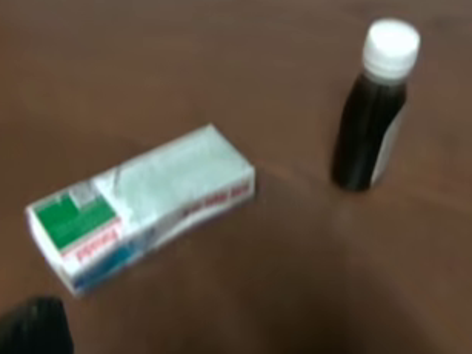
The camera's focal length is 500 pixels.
Prompt: How broad is the white cap? I need it in centimeters.
Response: approximately 2.7 centimeters

Prompt: Do you know how wide the bottle is? I need it in centimeters.
Response: approximately 3.3 centimeters

Prompt: How far off is the white cap from whoever took this picture? I need it in centimeters.
Response: approximately 26.7 centimeters

